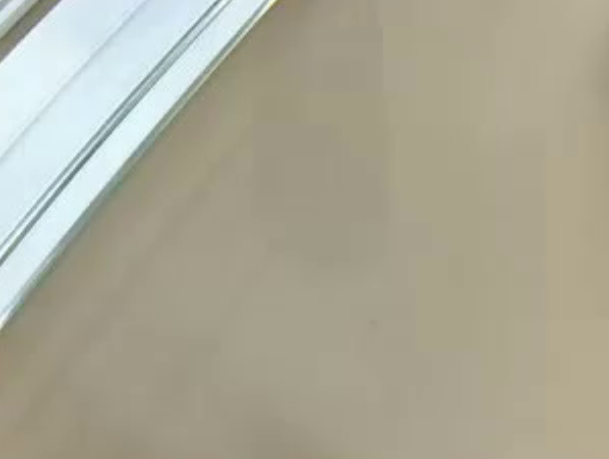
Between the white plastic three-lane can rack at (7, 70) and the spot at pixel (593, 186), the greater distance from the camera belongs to the spot at pixel (593, 186).
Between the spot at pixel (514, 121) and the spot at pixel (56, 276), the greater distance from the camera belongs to the spot at pixel (514, 121).
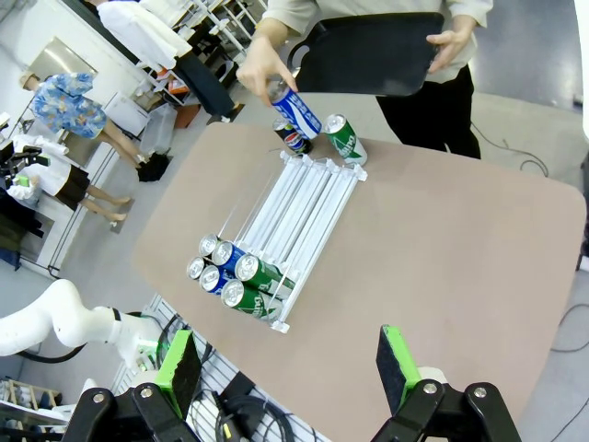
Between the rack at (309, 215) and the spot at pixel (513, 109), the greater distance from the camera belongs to the spot at pixel (513, 109).
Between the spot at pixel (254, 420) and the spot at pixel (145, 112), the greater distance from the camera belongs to the spot at pixel (145, 112).
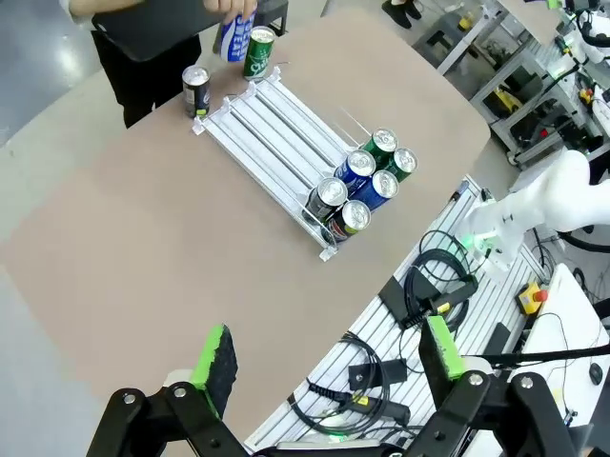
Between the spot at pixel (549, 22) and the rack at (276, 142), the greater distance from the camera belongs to the spot at pixel (549, 22).
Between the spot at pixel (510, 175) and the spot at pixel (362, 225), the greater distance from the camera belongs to the spot at pixel (510, 175).
